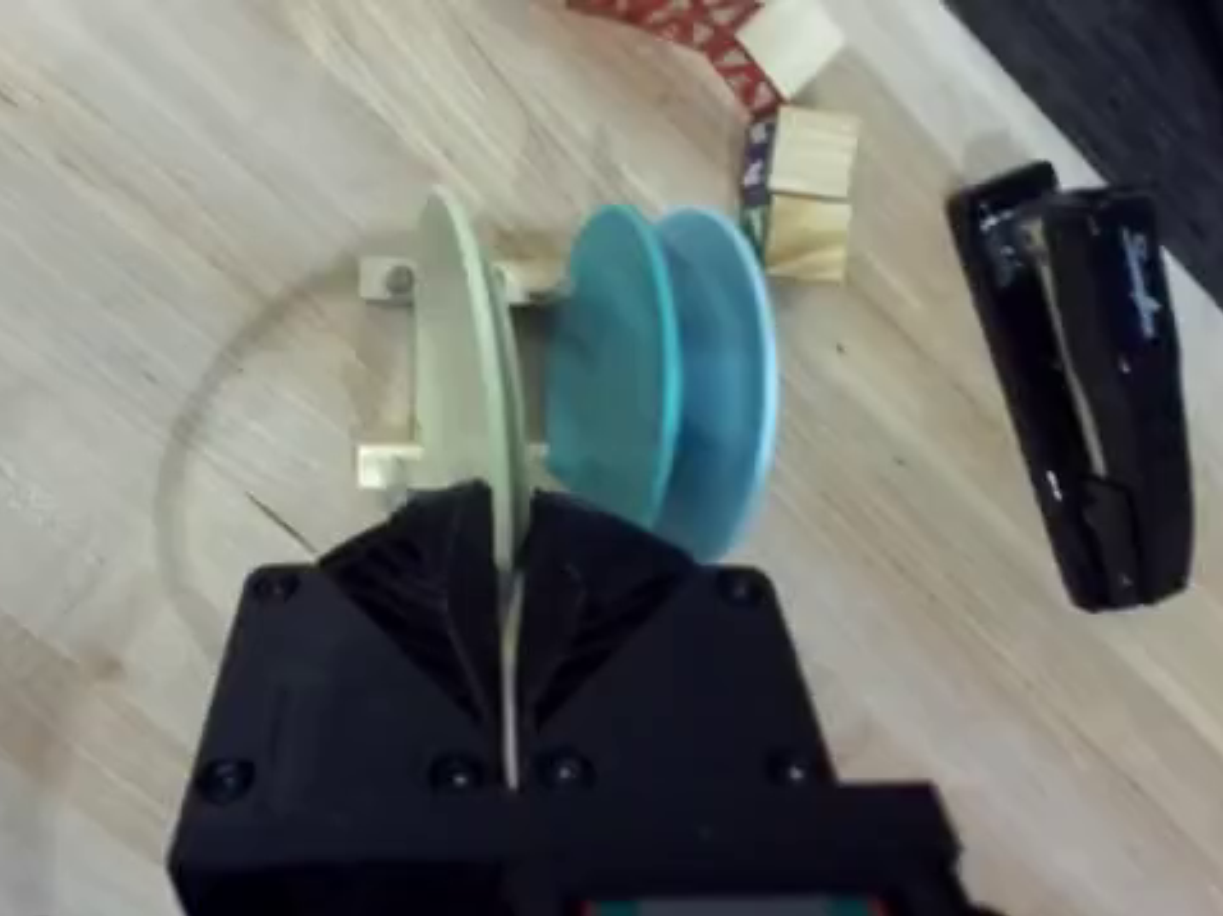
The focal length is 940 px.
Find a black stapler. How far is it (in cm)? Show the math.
Location: (1091, 385)
Endpoints: (1034, 162), (1172, 594)
Apparent size = sqrt((1172 - 1034)^2 + (594 - 162)^2) = 454 px
Actual size ≈ 17.5 cm
Distance from the camera = focal length * actual size / apparent size = 940 * 17.5 / 454 = 36.2 cm
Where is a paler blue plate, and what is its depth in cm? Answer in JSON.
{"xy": [725, 346], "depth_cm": 26.3}
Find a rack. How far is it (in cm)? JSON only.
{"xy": [395, 359], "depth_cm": 34.9}
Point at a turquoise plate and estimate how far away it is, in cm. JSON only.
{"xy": [615, 372], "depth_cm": 28.2}
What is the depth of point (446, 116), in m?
0.340
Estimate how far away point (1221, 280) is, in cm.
133.8
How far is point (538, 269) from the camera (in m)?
0.337
